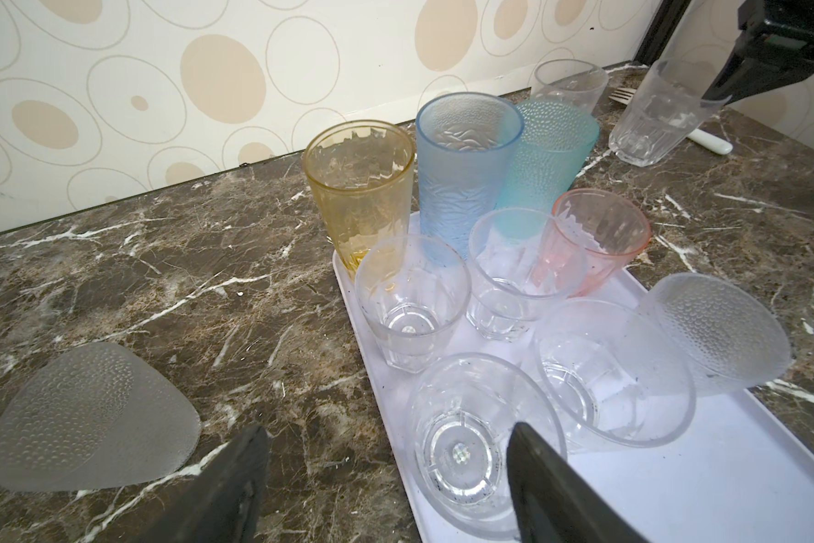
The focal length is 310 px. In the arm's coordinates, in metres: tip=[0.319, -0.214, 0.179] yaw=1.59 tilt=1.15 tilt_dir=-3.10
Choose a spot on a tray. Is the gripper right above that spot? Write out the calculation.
Tray: at (735, 482)
Where the gripper would land: (396, 498)
Gap right in the image ≈ 0.238 m
Gap up in the image ≈ 0.003 m
Image right, in the arm's axes = (cos(yaw), sin(yaw)) = (cos(1.59), sin(1.59)) = (-0.019, 1.000)
Image up, in the arm's axes = (-sin(yaw), cos(yaw)) = (-1.000, -0.019)
Move = gap right · image right + gap up · image up = 0.238 · (-0.019, 1.000) + 0.003 · (-1.000, -0.019) = (-0.008, 0.238) m
Goal = tip + move = (0.319, -0.214) + (-0.008, 0.238) = (0.311, 0.024) m
Length of the move = √((-0.008)² + 0.238²) = 0.238 m
Lined up (within 0.02 m)? 0.238 ≥ 0.02, so no
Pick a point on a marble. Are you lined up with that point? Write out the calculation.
Marble: at (188, 272)
Where the gripper would land: (396, 498)
Gap right in the image ≈ -0.236 m
Gap up in the image ≈ 0.208 m
Image right, in the arm's axes = (cos(yaw), sin(yaw)) = (cos(1.59), sin(1.59)) = (-0.019, 1.000)
Image up, in the arm's axes = (-sin(yaw), cos(yaw)) = (-1.000, -0.019)
Move = gap right · image right + gap up · image up = -0.236 · (-0.019, 1.000) + 0.208 · (-1.000, -0.019) = (-0.204, -0.240) m
Goal = tip + move = (0.319, -0.214) + (-0.204, -0.240) = (0.115, -0.454) m
Length of the move = √((-0.204)² + (-0.240)²) = 0.315 m
Lined up (within 0.02 m)? 0.315 ≥ 0.02, so no
